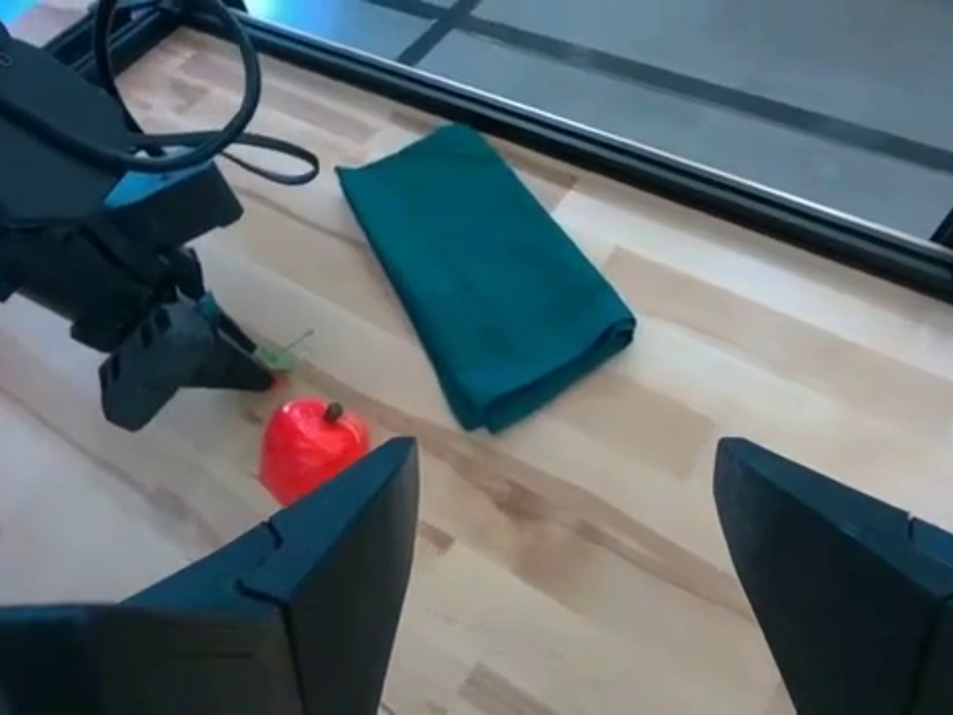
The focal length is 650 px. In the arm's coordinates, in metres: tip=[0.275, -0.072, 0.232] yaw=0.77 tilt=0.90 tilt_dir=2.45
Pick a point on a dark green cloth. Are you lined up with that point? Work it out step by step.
Dark green cloth: pixel (519, 314)
Where the gripper would land if lowered straight down: (613, 643)
Error right in the picture ≈ -0.047 m
Error up in the picture ≈ 0.189 m
Picture right, in the arm's axes = (cos(yaw), sin(yaw)) = (cos(0.77), sin(0.77)) = (0.718, 0.696)
Picture up, in the arm's axes = (-sin(yaw), cos(yaw)) = (-0.696, 0.718)
Move = error right * picture right + error up * picture up = -0.047 * (0.718, 0.696) + 0.189 * (-0.696, 0.718) = (-0.165, 0.103) m
New position = tip + move = (0.275, -0.072) + (-0.165, 0.103) = (0.110, 0.031) m
Length of the move = sqrt((-0.165)^2 + 0.103^2) = 0.195 m
Lined up (within 0.02 m)? 0.195 >= 0.02, so no
